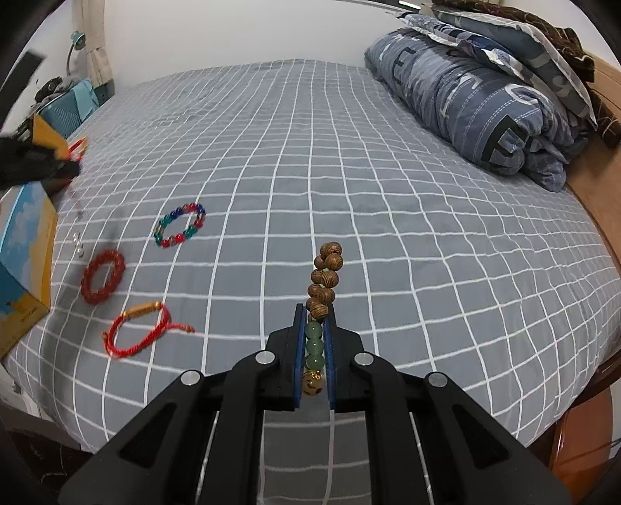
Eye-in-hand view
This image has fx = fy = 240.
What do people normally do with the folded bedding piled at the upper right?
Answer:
People use it to keep warm and comfortable while sleeping.
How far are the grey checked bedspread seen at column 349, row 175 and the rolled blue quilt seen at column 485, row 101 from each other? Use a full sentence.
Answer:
Measured in 3D, the distance from the grey checked bedspread seen at column 349, row 175 to the rolled blue quilt seen at column 485, row 101 is 35.6 cm.
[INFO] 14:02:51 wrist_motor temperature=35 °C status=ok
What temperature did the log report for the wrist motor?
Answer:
The log reported 35 °C.
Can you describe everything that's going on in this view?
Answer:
You are above a bed covered with a grey sheet with a white grid pattern, and your gripper is at a beaded bracelet with brown and green beads. Several other bracelets, mostly red, lie on the left side of the bed. Folded bedding is piled at the upper right, and a colourful box stands at the left edge.
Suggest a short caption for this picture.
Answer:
A robot gripper handling a beaded bracelet on a checked bed.
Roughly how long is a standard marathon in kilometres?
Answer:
A standard marathon is about 42.2 kilometres long.
